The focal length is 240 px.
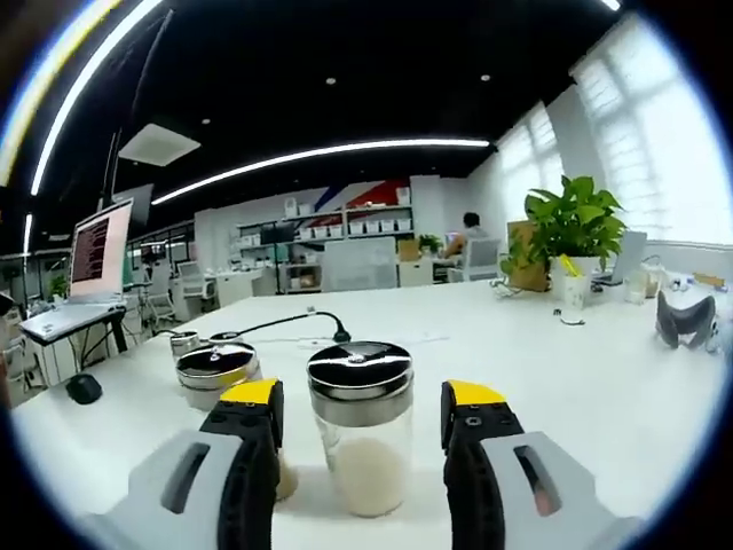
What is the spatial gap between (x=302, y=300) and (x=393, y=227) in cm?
426.0

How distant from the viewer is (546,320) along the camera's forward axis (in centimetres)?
41.8

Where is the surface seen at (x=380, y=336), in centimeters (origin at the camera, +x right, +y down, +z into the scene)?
(3.4, 12.7, 48.2)

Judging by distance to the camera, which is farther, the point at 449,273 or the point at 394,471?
the point at 449,273

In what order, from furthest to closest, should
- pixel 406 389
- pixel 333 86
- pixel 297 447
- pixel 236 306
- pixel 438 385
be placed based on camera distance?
pixel 333 86, pixel 236 306, pixel 438 385, pixel 297 447, pixel 406 389

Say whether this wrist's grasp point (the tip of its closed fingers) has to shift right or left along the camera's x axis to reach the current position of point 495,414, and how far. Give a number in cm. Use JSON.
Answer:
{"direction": "right", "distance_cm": 3.8}

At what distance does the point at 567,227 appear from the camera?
1.553 ft

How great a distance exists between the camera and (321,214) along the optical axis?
16.784 feet

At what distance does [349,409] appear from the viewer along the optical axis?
0.093m

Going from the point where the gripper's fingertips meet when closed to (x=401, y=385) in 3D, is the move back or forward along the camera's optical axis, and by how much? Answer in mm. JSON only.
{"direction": "back", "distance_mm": 28}

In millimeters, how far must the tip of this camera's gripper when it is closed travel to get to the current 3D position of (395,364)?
23

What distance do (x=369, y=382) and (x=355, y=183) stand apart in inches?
214.44

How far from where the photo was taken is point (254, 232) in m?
5.058

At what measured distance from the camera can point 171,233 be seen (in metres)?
4.529

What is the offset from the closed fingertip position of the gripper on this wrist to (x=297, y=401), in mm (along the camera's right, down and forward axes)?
(-94, 104, 135)

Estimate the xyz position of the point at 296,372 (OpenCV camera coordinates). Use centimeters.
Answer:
(-10.5, 15.3, 34.1)

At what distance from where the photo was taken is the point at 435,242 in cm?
315.2

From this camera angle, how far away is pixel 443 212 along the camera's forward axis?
15.946ft

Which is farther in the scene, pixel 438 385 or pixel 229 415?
pixel 438 385

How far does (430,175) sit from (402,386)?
548.3 cm

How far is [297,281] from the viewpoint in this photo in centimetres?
519.2

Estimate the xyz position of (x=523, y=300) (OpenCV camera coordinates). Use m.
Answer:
(0.474, 0.080, 0.601)

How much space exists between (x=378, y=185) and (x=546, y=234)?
490.3 centimetres

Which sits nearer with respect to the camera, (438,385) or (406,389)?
(406,389)

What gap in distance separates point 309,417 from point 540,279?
2.618 ft

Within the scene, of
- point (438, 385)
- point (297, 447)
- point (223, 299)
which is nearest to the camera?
point (297, 447)

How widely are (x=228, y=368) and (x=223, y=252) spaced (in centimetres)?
583.7
